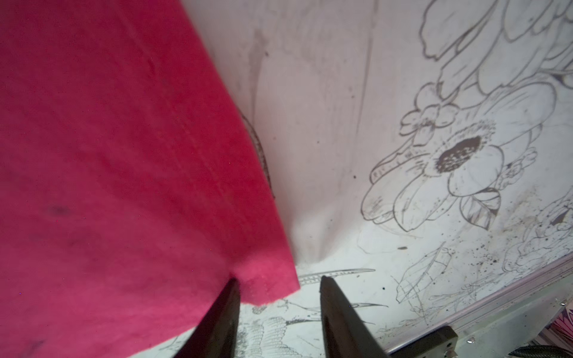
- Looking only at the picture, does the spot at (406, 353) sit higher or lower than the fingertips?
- lower
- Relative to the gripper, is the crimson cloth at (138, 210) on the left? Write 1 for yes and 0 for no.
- 1
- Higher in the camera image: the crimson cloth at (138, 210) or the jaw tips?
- the crimson cloth at (138, 210)
